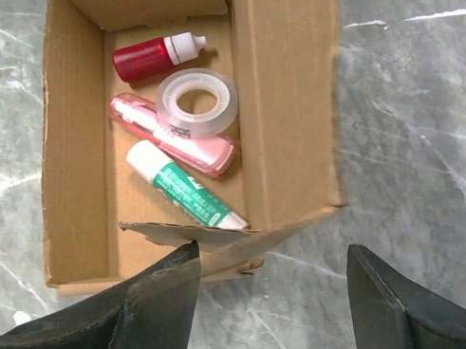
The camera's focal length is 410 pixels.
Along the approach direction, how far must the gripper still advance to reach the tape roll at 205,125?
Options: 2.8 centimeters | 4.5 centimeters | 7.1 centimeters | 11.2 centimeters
11.2 centimeters
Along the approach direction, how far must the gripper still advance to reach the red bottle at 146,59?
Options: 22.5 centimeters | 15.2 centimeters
15.2 centimeters
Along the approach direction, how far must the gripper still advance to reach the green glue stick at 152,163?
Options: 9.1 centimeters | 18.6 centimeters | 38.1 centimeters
9.1 centimeters
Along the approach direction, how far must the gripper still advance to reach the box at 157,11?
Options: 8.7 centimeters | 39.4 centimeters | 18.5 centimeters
18.5 centimeters
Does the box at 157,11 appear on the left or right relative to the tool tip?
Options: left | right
left
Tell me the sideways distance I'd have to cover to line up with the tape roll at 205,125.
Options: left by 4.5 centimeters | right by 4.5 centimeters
left by 4.5 centimeters
